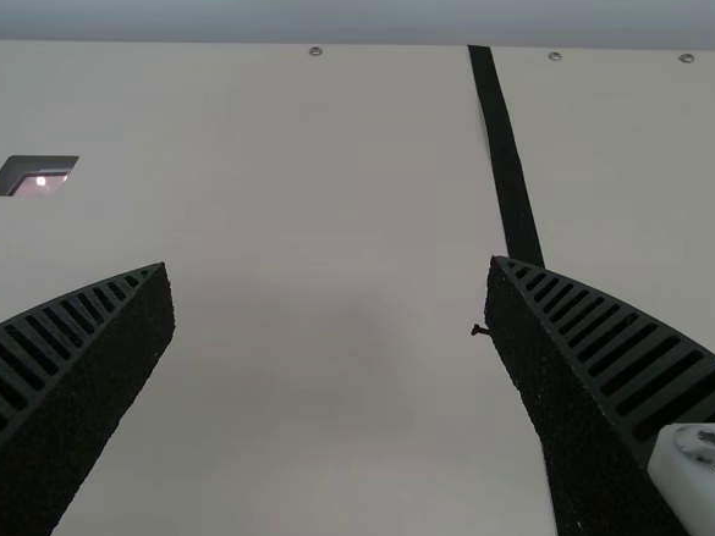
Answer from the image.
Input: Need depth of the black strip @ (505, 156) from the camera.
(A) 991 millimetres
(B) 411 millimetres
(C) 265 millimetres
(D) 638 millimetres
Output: (B)
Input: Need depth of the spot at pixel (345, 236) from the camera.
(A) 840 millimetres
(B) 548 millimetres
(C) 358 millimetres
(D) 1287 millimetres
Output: (C)
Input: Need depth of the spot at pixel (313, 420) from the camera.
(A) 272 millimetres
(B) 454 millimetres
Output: (A)
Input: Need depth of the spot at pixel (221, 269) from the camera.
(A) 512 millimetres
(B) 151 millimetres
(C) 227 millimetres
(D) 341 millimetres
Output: (D)
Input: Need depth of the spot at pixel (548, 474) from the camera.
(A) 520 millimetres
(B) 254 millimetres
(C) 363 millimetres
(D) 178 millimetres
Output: (B)
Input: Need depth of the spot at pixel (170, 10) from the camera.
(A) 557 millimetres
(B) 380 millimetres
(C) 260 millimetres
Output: (A)
